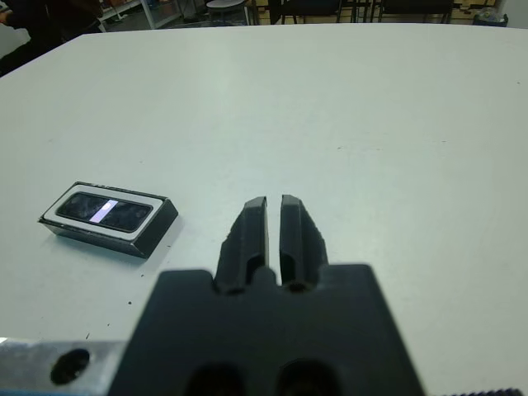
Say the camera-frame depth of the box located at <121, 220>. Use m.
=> 0.195
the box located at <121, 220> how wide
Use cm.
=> 5.2
